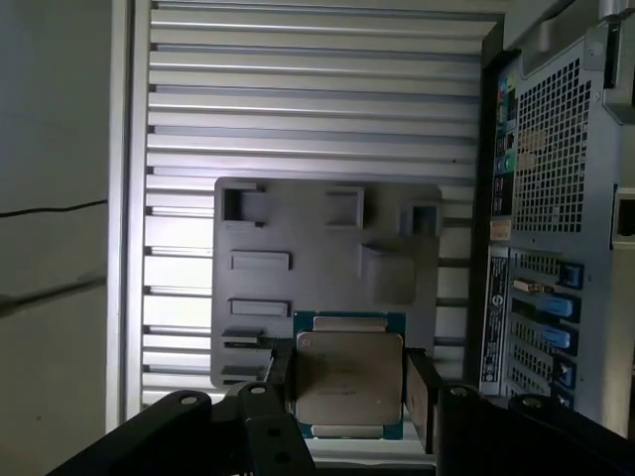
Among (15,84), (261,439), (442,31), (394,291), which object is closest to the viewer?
(261,439)

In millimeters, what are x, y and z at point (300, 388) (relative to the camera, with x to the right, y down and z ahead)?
(-7, 59, 158)

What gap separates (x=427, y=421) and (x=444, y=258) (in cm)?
28.0

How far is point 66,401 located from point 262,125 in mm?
1328

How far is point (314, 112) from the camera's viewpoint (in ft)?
1.245

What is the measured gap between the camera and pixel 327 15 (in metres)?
0.375

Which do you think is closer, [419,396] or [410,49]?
[419,396]

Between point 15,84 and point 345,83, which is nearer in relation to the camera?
point 345,83

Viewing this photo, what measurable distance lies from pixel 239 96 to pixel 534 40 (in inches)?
10.06

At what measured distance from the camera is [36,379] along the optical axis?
126.1 cm

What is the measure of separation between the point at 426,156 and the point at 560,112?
5.17 inches

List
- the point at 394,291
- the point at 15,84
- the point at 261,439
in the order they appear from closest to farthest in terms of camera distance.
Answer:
the point at 261,439, the point at 394,291, the point at 15,84

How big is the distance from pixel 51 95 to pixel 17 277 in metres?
0.587

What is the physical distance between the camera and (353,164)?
38.1 cm

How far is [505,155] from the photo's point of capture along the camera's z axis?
33.8 cm

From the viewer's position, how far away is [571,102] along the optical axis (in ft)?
0.818

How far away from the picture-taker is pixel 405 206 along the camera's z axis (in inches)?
13.89

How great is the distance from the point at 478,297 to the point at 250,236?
22.6 cm

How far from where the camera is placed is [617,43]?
221 mm

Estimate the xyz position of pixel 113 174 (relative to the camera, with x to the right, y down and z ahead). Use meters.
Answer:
(-0.201, -0.067, 0.382)

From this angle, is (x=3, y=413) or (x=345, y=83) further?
(x=3, y=413)

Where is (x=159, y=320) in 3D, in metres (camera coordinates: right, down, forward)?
(-0.159, 0.078, 0.391)

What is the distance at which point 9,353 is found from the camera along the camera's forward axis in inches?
49.49
